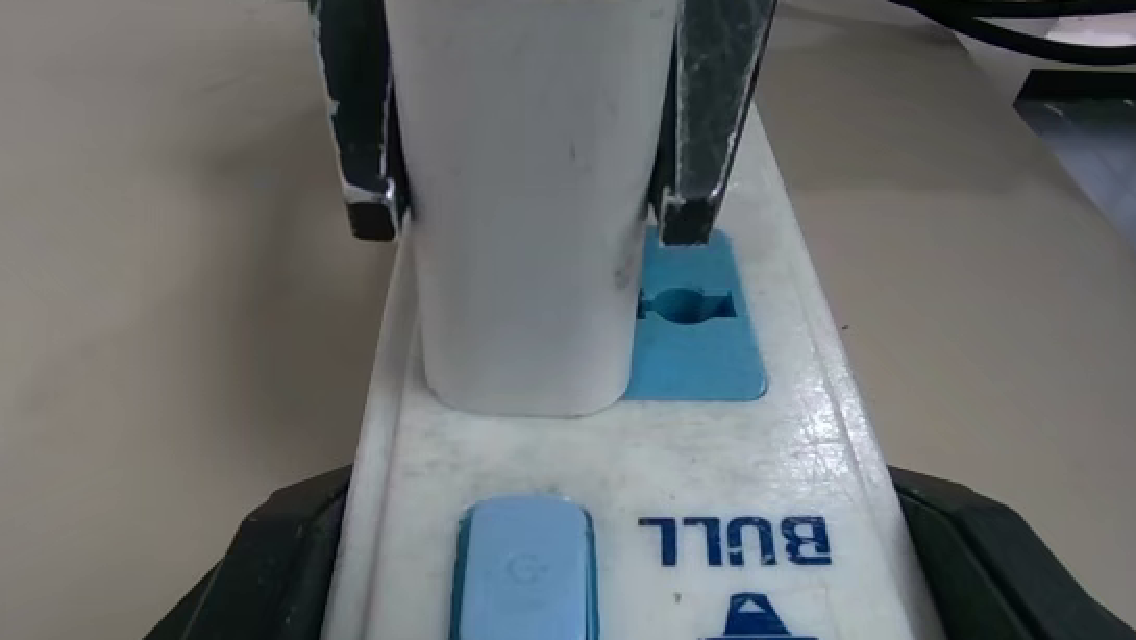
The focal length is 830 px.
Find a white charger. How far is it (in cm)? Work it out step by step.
Position in the image: (515, 153)
Edge pixels: (407, 168), (651, 168)
Apparent span = 651 − 407 = 244 px
Physical span ≈ 2.1 cm
Depth = focal length × physical span / apparent span = 830 × 2.1 / 244 = 7.1 cm
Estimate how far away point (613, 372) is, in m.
0.088
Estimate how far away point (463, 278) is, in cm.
7.7
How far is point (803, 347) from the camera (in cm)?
9.8
